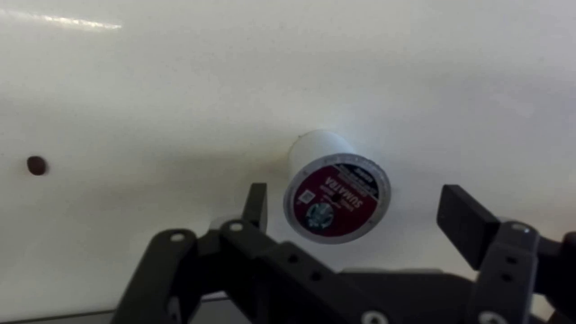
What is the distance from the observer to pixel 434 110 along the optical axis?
18.6cm

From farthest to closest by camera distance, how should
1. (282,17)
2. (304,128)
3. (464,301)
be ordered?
(304,128)
(282,17)
(464,301)

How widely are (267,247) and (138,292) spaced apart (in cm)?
3.6

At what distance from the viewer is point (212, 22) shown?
15.3 centimetres

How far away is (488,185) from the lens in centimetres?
21.5

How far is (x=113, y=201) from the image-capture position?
0.190 m

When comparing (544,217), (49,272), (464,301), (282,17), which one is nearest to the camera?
(464,301)

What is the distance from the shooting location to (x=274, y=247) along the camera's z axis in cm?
9.8

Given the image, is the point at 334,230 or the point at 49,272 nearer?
the point at 334,230

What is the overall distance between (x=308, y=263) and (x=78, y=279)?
19.4 centimetres

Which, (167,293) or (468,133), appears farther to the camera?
(468,133)

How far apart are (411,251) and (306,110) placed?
13.2cm

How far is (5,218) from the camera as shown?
0.614ft

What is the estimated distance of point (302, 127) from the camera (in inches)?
7.15

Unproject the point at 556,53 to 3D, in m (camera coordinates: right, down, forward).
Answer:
(0.143, -0.059, 0.178)

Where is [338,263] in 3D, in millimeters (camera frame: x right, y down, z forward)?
(34, 70, 232)

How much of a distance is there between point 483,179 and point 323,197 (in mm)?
123

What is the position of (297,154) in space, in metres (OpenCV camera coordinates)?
(0.004, -0.005, 0.170)

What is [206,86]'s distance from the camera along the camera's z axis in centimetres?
16.6

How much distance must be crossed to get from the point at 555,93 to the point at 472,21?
7.2 cm

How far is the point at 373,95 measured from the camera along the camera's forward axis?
0.178 metres

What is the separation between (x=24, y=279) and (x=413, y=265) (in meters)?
0.260

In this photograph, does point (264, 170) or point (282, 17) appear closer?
point (282, 17)
